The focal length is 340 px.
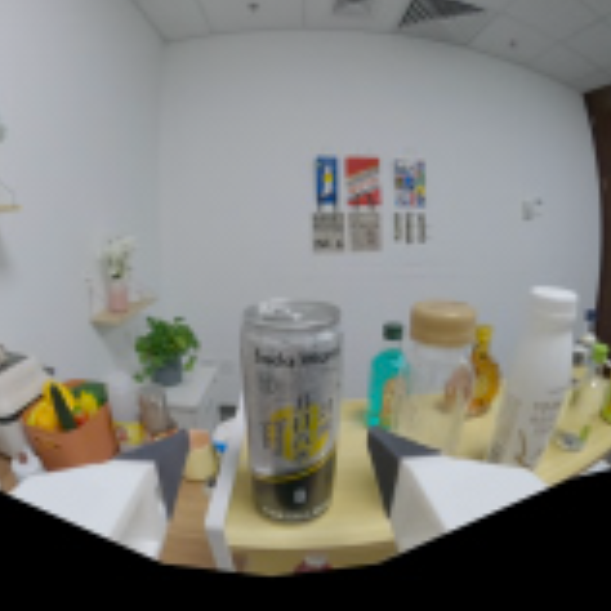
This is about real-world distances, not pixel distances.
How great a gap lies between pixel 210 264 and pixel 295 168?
0.770m

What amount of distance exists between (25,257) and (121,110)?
0.946 meters

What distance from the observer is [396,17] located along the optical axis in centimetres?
142.6

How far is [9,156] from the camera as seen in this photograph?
0.611 m

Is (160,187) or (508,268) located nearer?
(160,187)

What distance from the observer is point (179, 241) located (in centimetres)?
192.7

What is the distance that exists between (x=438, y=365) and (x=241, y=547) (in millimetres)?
163

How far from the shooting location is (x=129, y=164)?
4.692 ft

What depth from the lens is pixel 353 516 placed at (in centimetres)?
19.8

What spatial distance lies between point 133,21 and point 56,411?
1.858m

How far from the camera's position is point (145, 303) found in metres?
1.418

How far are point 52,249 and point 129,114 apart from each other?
90.0 centimetres

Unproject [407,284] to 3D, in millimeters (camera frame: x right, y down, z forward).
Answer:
(639, -121, 2034)

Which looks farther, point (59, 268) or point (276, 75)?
point (276, 75)

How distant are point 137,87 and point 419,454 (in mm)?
1968

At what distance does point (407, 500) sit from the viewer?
0.284 feet

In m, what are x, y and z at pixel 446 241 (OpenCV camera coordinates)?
(0.899, -0.381, 1.980)

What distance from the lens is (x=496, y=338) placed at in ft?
7.092

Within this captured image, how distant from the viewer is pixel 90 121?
102.0 centimetres

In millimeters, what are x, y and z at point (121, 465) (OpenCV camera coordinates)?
(-55, 52, 85)
